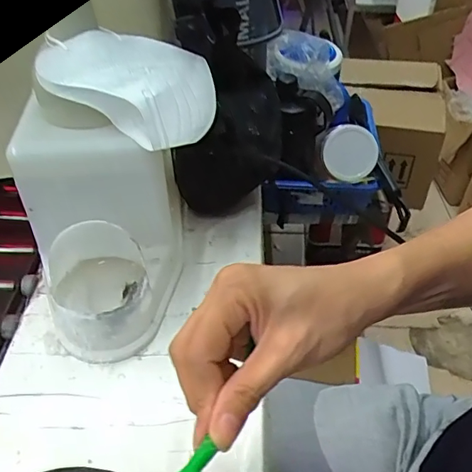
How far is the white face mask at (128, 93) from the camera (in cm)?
42.8
